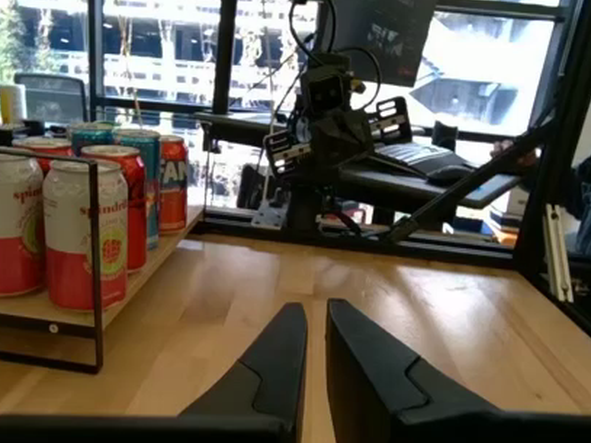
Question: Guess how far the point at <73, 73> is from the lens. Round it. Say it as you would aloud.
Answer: Three hundred fifteen centimetres.

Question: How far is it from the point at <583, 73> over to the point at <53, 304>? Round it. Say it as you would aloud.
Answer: Seventy-four centimetres.

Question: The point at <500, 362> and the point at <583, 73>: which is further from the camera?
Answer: The point at <583, 73>.

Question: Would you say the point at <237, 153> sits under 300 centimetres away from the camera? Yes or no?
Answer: Yes.

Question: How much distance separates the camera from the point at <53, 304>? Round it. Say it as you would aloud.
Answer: Thirty-eight centimetres.

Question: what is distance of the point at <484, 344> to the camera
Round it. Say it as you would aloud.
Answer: Fifty-one centimetres.

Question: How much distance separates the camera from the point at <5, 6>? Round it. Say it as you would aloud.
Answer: Two hundred ninety-eight centimetres.

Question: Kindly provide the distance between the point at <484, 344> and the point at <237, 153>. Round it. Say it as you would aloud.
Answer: One hundred one centimetres.

